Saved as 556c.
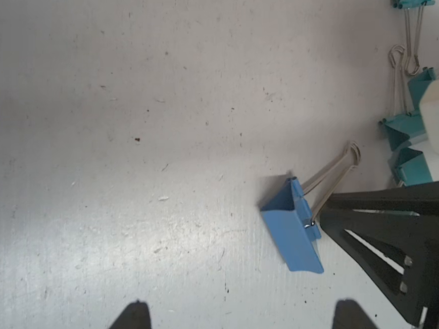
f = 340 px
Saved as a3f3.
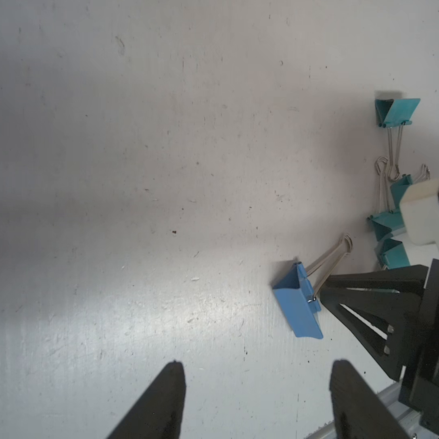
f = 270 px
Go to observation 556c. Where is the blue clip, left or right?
Right
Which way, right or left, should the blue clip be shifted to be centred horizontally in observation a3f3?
Left
